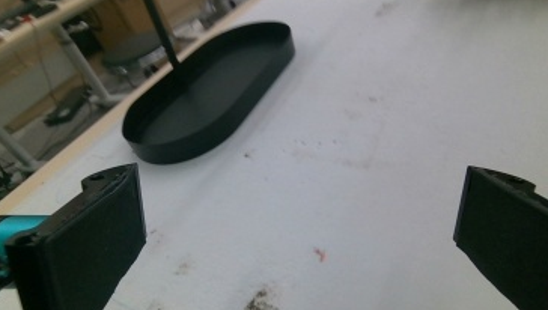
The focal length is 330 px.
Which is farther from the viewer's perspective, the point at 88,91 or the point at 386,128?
the point at 88,91

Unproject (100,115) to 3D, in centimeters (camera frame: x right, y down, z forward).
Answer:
(-110.4, -25.3, 204.6)

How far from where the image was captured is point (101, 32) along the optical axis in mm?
2251

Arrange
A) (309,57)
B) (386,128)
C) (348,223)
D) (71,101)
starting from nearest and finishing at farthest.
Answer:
(348,223)
(386,128)
(309,57)
(71,101)

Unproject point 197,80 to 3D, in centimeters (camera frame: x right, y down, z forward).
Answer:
(-11.6, -11.3, 49.5)

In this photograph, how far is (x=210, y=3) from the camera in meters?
2.55

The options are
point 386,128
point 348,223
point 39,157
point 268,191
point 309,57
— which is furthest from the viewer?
point 39,157

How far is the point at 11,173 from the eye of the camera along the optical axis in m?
1.68

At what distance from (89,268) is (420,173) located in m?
0.26

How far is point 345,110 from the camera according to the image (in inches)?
13.92

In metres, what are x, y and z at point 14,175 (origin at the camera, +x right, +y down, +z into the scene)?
(-1.364, 0.107, 1.671)

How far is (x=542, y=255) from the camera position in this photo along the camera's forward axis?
6.7cm

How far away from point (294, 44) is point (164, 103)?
217 mm

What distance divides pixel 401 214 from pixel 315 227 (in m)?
0.06

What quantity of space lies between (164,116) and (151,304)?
26.3 cm

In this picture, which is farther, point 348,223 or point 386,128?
point 386,128

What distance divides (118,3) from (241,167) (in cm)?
213.0

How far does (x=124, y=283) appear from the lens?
0.836ft

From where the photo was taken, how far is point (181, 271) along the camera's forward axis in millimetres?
251

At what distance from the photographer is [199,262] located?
25.3cm

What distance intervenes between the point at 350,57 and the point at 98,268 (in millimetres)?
426

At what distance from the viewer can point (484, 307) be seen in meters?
0.18

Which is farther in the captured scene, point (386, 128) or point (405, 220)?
point (386, 128)
